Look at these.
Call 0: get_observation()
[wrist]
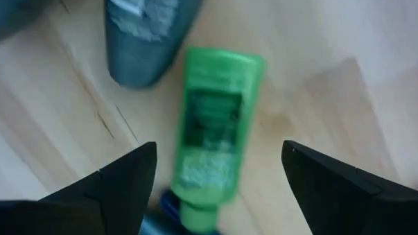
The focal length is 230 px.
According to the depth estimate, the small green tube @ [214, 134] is 10.6 centimeters from the camera.
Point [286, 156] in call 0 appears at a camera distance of 10.5 centimeters.
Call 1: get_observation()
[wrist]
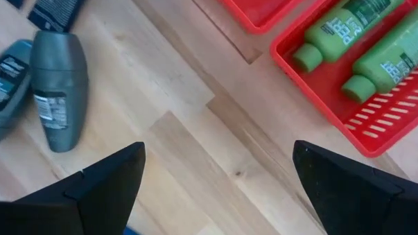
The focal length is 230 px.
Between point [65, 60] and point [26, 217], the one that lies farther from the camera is point [65, 60].
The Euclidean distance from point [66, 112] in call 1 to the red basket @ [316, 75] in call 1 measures 23.3 centimeters.
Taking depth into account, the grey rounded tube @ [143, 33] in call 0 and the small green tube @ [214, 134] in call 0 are 5.4 centimeters apart.
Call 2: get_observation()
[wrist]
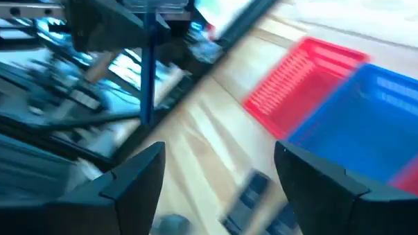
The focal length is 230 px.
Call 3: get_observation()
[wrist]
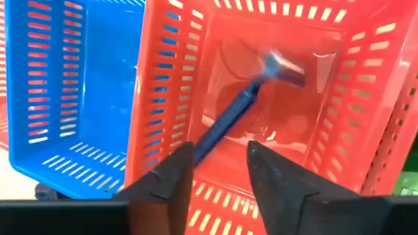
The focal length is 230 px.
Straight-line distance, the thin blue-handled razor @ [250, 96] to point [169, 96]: 5.4 centimeters.
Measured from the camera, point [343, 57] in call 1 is 21.0 centimeters away.
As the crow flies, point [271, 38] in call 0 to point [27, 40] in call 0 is 13.4 centimeters.
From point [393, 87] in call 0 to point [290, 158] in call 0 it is 7.6 centimeters.
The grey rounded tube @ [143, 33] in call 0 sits 9.3 centimeters from the camera.
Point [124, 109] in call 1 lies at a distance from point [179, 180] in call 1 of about 9.2 centimeters.
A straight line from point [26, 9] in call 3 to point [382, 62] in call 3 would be 21.5 centimeters long.
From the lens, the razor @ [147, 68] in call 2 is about 16.2 centimeters away.
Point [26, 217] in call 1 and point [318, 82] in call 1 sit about 22.6 centimeters from each other.
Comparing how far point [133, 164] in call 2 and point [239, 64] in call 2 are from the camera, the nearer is point [133, 164] in call 2.
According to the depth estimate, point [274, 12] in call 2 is 53.9 centimeters from the camera.
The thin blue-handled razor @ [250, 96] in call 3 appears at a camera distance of 15.3 centimeters.
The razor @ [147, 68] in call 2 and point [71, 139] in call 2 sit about 49.2 centimeters from each other.
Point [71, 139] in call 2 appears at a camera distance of 54.6 centimeters.
